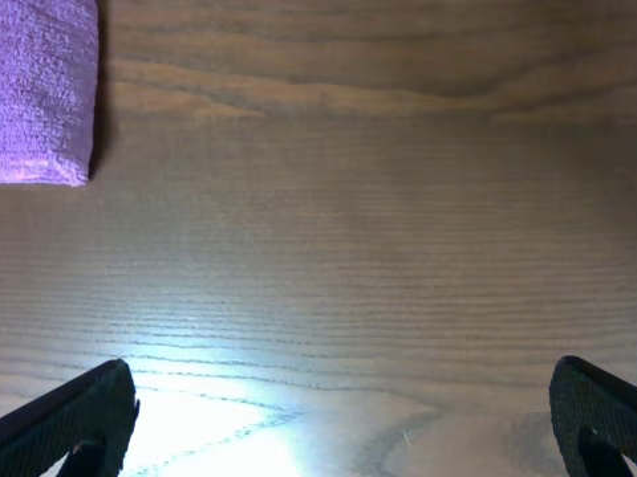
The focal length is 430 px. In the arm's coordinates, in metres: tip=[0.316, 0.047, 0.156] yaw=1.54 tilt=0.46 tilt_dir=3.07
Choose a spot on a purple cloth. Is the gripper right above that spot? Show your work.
Purple cloth: pixel (7, 52)
Going straight down, the gripper lands at: (330, 303)
Error right in the picture: about -0.170 m
Error up in the picture: about 0.136 m
Picture right, in the arm's axes = (cos(yaw), sin(yaw)) = (cos(1.54), sin(1.54)) = (0.031, 1.000)
Picture up, in the arm's axes = (-sin(yaw), cos(yaw)) = (-1.000, 0.031)
Move = error right * picture right + error up * picture up = -0.170 * (0.031, 1.000) + 0.136 * (-1.000, 0.031) = (-0.141, -0.166) m
New position = tip + move = (0.316, 0.047) + (-0.141, -0.166) = (0.175, -0.119) m
Length of the move = sqrt((-0.141)^2 + (-0.166)^2) = 0.218 m
Lined up (within 0.02 m)? 0.218 >= 0.02, so no
